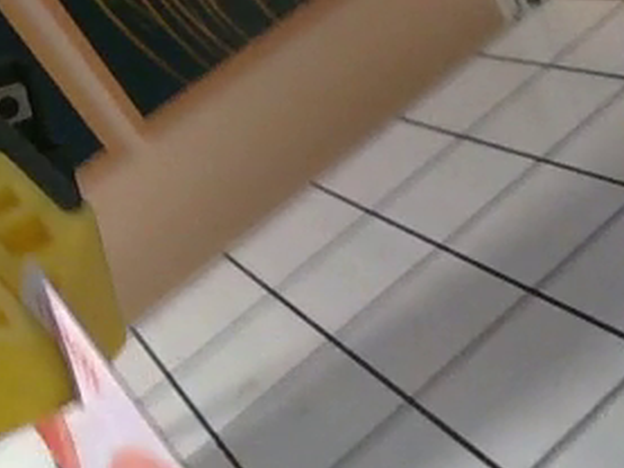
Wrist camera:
(1) Does the camera see the spot at pixel (x=521, y=394) at a greater distance than the spot at pixel (x=377, y=327)?
Solution: No.
(2) Say the depth of the spot at pixel (x=239, y=338). Report lengths in m. A rough figure will do.
Solution: 0.66 metres.
(3) What is the depth value of the spot at pixel (x=273, y=302), in m? A rough figure will do.
Solution: 0.67 metres.
(4) The spot at pixel (x=239, y=338) from the spot at pixel (x=435, y=210), distance, in m? A rough figure will do.
Solution: 0.17 metres.
(5) What's the range from the camera to the spot at pixel (x=237, y=196), in m? A rough figure will do.
Solution: 0.86 metres.
(6) What's the z-distance of the spot at pixel (x=348, y=28) from the camera, in m? A rough figure will do.
Solution: 0.87 metres.
